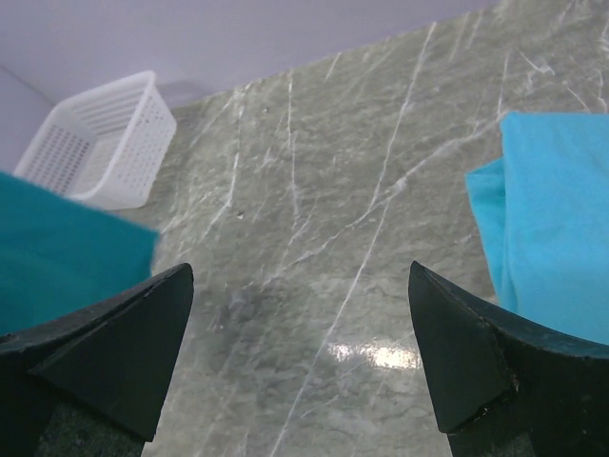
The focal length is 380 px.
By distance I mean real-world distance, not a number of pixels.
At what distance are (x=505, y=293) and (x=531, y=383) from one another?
0.21m

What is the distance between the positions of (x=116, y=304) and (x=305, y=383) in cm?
32.7

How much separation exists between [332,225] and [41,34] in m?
0.65

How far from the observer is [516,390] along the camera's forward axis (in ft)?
0.23

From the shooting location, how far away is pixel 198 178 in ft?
2.07

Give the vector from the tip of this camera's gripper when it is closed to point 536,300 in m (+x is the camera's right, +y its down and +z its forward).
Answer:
(0.148, 0.028, 0.086)

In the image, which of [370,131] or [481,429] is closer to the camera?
[481,429]

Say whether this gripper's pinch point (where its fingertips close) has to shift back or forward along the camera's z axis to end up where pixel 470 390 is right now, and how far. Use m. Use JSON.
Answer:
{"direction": "back", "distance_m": 0.060}

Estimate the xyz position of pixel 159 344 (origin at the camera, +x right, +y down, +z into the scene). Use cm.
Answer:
(-4.8, 3.7, 11.6)

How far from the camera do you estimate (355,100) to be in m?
0.54

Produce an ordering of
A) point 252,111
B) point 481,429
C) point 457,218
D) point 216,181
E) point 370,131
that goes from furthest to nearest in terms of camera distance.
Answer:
point 252,111 → point 216,181 → point 370,131 → point 457,218 → point 481,429

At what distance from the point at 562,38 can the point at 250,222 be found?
1.458ft

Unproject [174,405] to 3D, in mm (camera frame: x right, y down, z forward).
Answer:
(-168, 217, 452)

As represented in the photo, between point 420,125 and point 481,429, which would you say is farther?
point 420,125

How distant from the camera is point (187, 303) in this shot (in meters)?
0.14

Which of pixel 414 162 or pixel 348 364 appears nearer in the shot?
pixel 348 364

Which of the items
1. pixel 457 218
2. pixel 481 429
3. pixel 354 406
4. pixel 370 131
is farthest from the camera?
pixel 370 131

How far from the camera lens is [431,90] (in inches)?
19.08

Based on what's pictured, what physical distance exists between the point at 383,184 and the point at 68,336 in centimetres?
40.8

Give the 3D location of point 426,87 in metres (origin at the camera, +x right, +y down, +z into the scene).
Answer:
(0.151, -0.184, 0.491)

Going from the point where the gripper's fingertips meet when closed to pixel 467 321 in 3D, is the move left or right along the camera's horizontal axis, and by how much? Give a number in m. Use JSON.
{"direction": "right", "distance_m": 0.044}

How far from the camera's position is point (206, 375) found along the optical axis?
17.71 inches

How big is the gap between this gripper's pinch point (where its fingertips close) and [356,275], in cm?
27.5

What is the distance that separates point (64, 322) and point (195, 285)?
0.45 meters

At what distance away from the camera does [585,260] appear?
0.786 feet

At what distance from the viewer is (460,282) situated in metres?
0.36

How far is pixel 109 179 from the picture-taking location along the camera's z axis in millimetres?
575
